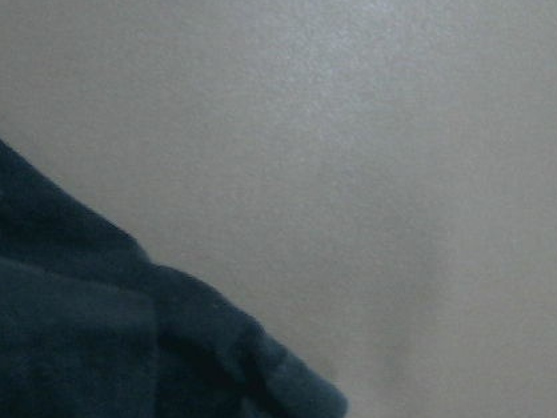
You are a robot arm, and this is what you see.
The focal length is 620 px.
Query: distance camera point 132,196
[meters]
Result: The distance from the camera to point 132,196 is 0.17 m.
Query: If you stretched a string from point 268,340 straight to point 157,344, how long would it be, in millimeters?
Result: Measured in 3D, the distance from point 268,340 to point 157,344 is 32 mm.
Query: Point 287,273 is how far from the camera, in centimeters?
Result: From the lens, point 287,273 is about 19 cm away.
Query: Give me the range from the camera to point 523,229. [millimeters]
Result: Point 523,229 has a depth from the camera of 212 mm.
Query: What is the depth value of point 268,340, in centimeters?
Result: Measured from the camera, point 268,340 is 18 cm away.
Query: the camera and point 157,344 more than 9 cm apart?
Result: yes
